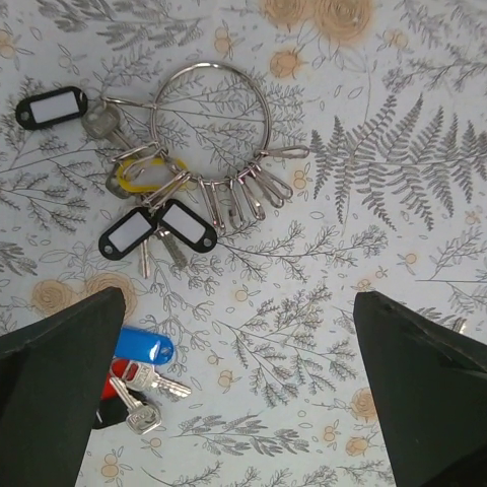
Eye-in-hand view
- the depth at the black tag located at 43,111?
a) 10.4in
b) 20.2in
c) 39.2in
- a)
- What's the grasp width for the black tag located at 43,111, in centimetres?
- 2.1cm
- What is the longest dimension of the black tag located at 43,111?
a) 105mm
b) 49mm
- b)
